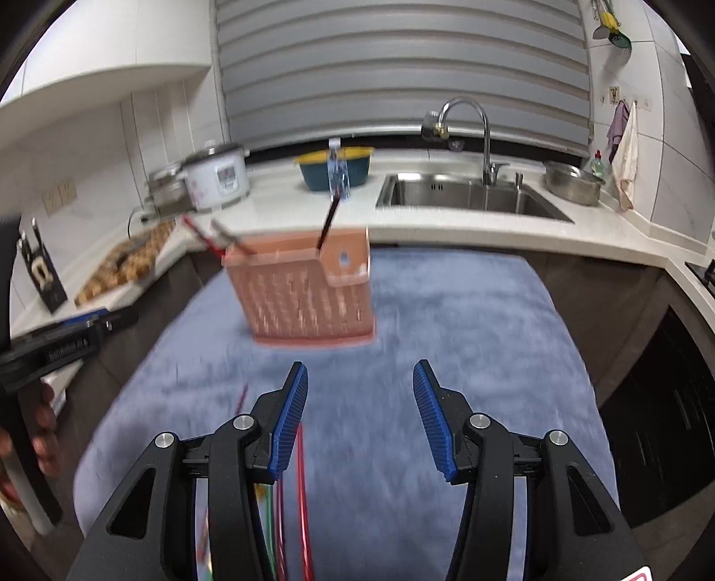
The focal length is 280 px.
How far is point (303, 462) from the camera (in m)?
0.246
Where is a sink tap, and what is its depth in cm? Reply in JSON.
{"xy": [435, 130], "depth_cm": 70.3}
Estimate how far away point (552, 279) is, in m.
0.599
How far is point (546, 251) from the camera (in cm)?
55.5
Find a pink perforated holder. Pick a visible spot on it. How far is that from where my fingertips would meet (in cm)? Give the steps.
Where the fingertips would meet: at (361, 376), depth: about 12.9 cm
Pink perforated holder: at (299, 295), depth: about 33.6 cm
Ahead = object depth - fingertip depth = 33.6 - 12.9 = 20.7 cm
Right of the fingertips: about -7.5 cm
Down from the fingertips: about -4.2 cm
Distance = sqrt(ahead^2 + right^2 + down^2) = sqrt(20.7^2 + (-7.5)^2 + (-4.2)^2) = 22.4 cm
